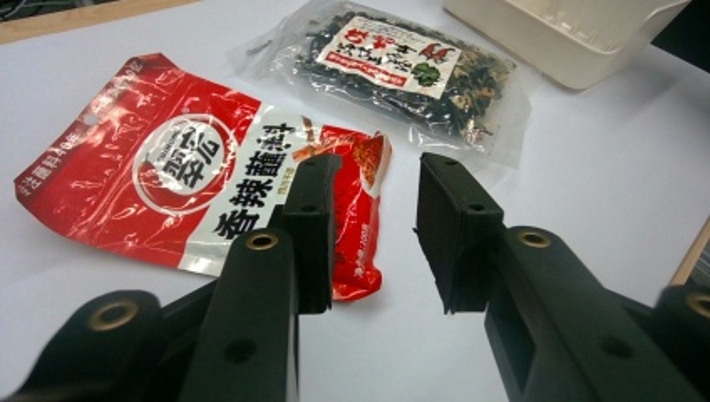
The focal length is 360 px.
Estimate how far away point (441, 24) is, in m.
0.449
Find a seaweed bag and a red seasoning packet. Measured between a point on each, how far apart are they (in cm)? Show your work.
Seaweed bag: pixel (394, 67), depth: about 33.9 cm
Red seasoning packet: pixel (180, 171), depth: about 25.1 cm
Difference across the image: about 19.0 cm
Depth difference = 33.9 - 25.1 = 8.8 cm
Straight-line distance = sqrt(difference across the image^2 + depth difference^2) = sqrt(19.0^2 + 8.8^2) = 20.9 cm
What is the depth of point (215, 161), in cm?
26.2
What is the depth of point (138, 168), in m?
0.241
